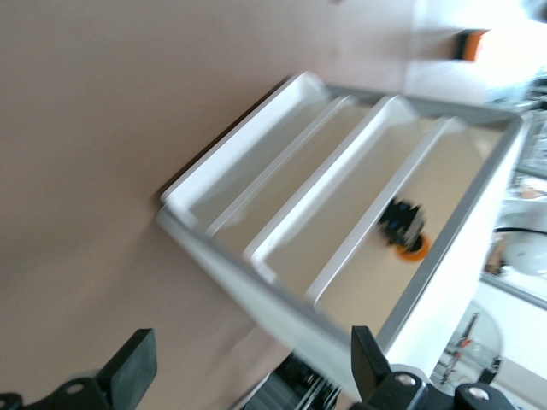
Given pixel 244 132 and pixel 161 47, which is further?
pixel 244 132

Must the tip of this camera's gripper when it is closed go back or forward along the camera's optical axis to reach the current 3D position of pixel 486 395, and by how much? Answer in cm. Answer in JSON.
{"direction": "back", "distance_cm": 7.1}

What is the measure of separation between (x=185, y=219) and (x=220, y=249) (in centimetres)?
7.3

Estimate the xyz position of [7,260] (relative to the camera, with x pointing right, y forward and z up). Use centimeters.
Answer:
(-24.1, 29.4, -4.7)

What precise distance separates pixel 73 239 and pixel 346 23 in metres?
0.48

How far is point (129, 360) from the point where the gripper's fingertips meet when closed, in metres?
0.06

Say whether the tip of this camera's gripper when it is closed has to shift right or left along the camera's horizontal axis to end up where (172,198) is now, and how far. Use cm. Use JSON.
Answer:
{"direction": "left", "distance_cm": 10.7}

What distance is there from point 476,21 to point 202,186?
0.93 m

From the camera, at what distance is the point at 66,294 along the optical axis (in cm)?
34.4

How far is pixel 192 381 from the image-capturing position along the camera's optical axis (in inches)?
22.11

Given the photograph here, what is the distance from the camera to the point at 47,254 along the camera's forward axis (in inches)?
12.46

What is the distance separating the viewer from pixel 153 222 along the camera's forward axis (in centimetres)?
39.1

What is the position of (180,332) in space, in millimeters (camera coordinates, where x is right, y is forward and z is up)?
(-143, 495, -186)

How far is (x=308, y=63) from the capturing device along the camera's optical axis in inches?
19.03

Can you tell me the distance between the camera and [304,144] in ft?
1.36

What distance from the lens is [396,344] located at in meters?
0.24

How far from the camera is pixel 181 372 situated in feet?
1.74

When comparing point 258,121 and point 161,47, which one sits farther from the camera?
point 258,121

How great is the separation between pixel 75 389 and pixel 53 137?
255 mm

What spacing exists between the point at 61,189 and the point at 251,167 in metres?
0.21

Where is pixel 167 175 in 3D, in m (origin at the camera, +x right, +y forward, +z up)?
(-0.125, 0.382, 0.038)

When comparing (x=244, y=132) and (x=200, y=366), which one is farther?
(x=200, y=366)

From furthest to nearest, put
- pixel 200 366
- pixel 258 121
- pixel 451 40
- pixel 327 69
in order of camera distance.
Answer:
pixel 451 40
pixel 200 366
pixel 327 69
pixel 258 121

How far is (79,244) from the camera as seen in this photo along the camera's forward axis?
0.34 m

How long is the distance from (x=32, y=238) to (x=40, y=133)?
0.10 metres

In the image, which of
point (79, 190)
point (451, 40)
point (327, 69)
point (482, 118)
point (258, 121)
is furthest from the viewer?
point (451, 40)

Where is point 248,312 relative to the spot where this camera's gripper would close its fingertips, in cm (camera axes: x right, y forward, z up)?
(-4.1, 44.3, -12.8)
